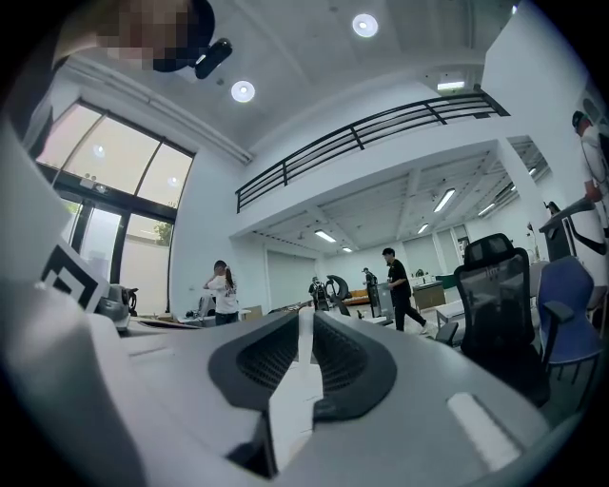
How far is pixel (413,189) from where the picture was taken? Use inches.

It's about 85.2 in away.

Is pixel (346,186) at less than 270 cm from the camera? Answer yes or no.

yes

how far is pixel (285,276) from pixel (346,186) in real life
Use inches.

136.0 in

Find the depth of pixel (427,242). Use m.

It's roughly 3.963 m from the lens.

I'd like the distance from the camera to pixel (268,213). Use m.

Estimated at 2.547 m.

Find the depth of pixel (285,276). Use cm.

456.4 cm, roughly.

